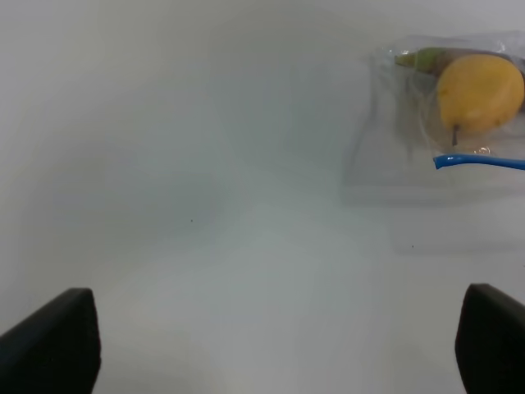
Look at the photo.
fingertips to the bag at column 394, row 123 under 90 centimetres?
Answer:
Yes.
